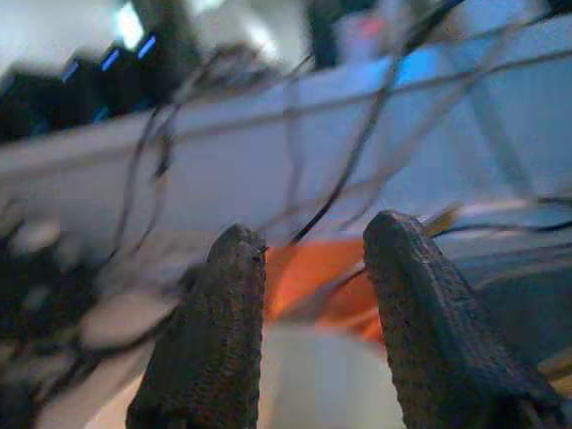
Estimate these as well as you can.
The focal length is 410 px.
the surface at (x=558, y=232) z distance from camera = 48.2 cm
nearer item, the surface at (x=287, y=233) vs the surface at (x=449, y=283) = the surface at (x=449, y=283)
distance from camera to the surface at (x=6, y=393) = 35.3 cm
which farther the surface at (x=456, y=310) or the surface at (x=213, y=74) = the surface at (x=213, y=74)
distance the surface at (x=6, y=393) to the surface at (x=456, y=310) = 42.3 cm
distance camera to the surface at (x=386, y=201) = 51.3 cm
